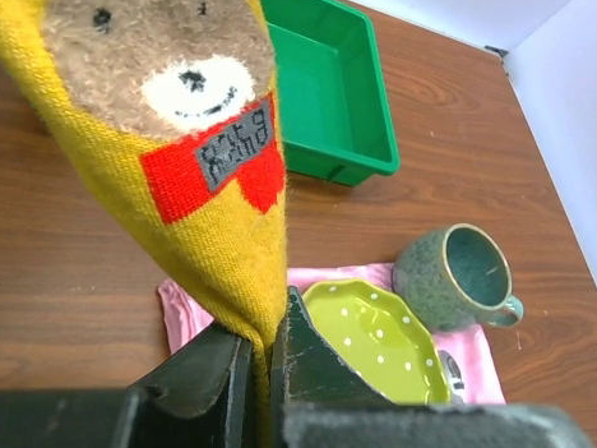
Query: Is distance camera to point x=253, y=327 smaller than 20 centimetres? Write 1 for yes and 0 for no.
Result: 1
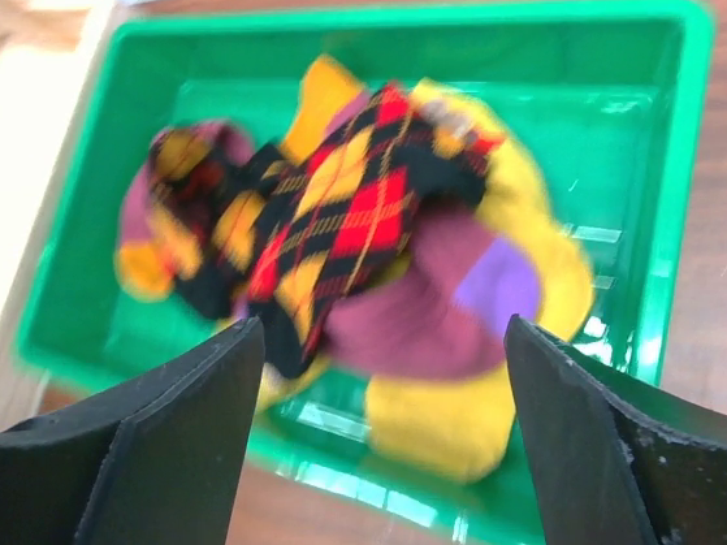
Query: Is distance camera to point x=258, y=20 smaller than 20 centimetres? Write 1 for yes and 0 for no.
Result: 0
